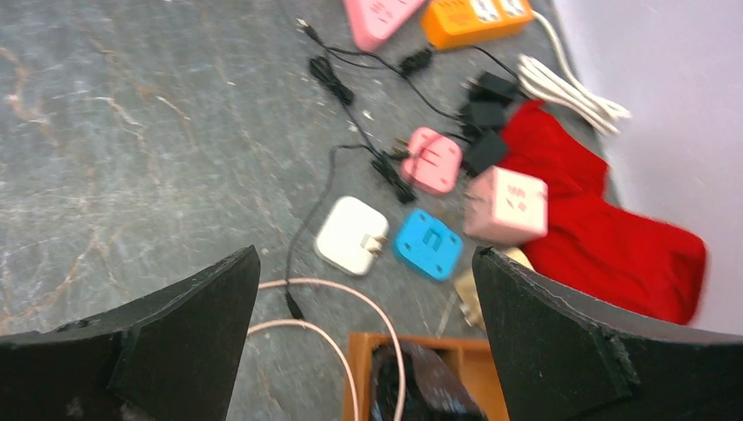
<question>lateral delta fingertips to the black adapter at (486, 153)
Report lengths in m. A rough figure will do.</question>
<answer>right 0.13 meters</answer>
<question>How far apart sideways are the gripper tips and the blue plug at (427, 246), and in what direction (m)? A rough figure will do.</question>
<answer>right 0.06 meters</answer>
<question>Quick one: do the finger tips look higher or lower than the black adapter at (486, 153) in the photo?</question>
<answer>lower</answer>
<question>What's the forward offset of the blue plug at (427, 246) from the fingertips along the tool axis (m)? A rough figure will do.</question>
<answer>0.13 meters</answer>
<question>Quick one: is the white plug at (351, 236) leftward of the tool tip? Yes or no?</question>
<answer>yes</answer>
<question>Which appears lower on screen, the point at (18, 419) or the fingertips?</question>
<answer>the point at (18, 419)</answer>
